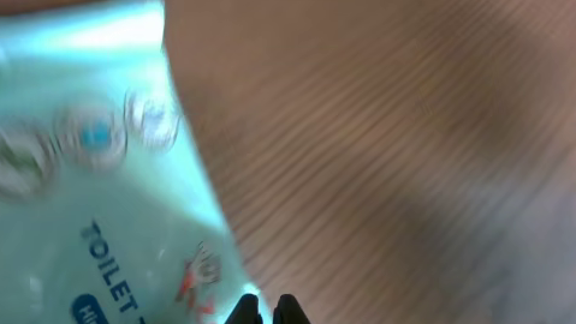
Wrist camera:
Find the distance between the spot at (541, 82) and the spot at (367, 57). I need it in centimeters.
around 12.7cm
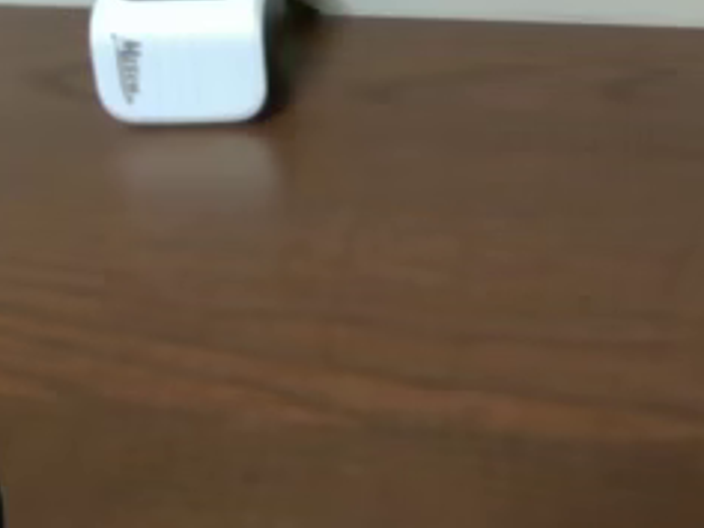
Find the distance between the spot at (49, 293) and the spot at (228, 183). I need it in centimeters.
around 9.8cm
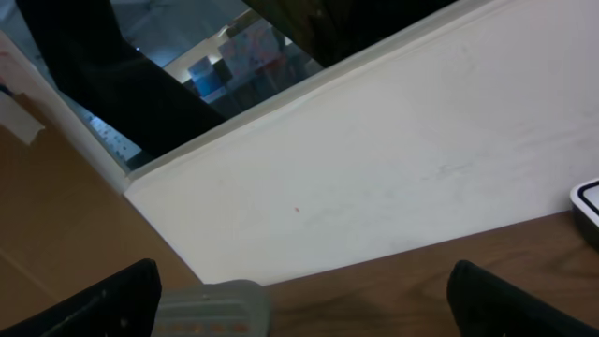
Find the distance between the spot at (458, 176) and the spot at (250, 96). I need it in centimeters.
around 38.4cm
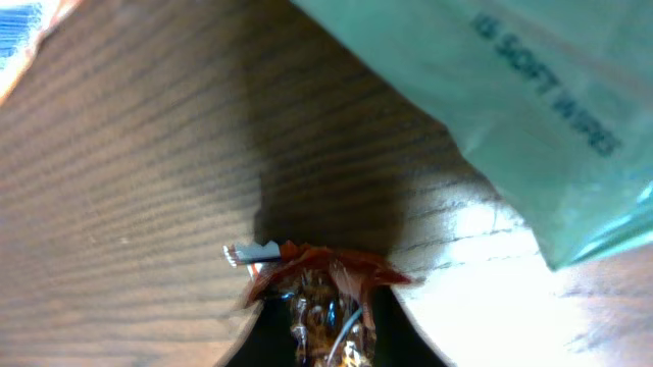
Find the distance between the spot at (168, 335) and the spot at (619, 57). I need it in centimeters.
around 16.0cm
